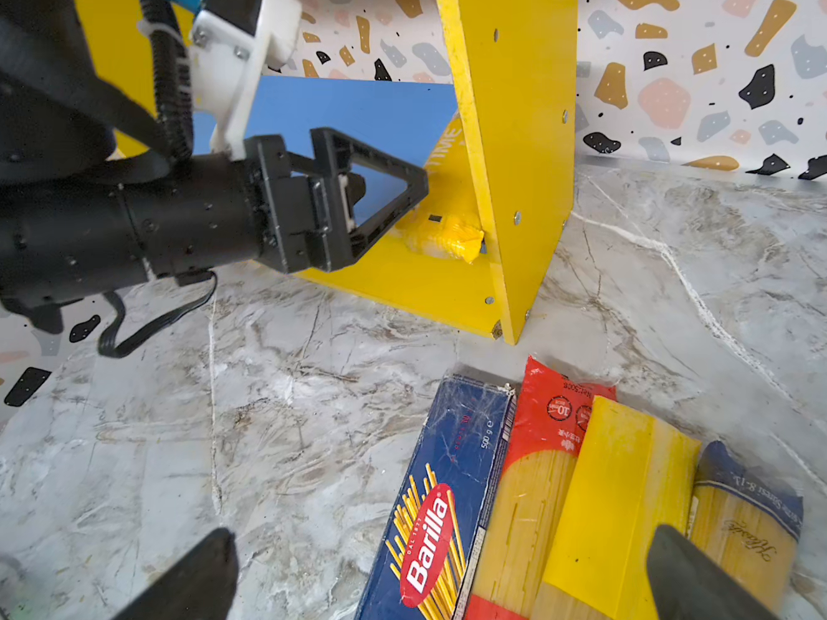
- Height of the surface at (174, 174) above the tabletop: 286 millimeters
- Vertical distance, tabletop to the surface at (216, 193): 273 millimeters
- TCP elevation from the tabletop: 280 millimeters
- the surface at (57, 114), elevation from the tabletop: 331 millimeters
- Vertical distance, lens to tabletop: 383 millimeters
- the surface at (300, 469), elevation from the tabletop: 0 millimeters
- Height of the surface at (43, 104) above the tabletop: 336 millimeters
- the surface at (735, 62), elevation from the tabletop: 102 millimeters
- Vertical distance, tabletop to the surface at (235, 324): 0 millimeters
